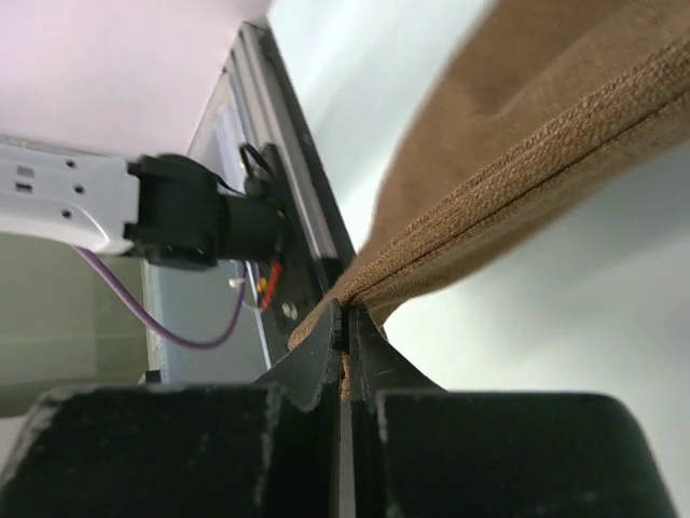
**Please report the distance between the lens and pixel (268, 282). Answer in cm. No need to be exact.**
~41 cm

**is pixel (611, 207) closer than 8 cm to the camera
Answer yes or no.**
no

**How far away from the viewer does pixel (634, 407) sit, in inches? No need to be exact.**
~7 in

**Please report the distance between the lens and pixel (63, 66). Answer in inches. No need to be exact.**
~21 in

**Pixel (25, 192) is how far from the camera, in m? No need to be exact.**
~0.26 m

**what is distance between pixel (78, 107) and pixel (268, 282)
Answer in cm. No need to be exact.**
~41 cm

